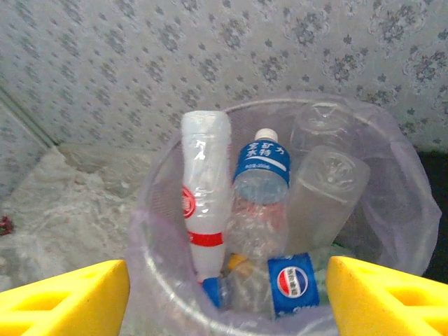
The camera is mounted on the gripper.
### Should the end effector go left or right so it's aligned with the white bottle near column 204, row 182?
My answer: left.

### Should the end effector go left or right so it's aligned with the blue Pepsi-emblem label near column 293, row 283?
My answer: right.

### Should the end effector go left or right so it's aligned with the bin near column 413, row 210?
My answer: right.

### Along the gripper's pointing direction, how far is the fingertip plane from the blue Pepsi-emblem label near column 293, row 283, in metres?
0.11 metres along the approach axis.

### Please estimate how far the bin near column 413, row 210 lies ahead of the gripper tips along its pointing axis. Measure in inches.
The bin near column 413, row 210: 4 inches.

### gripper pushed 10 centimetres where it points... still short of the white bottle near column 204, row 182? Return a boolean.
true

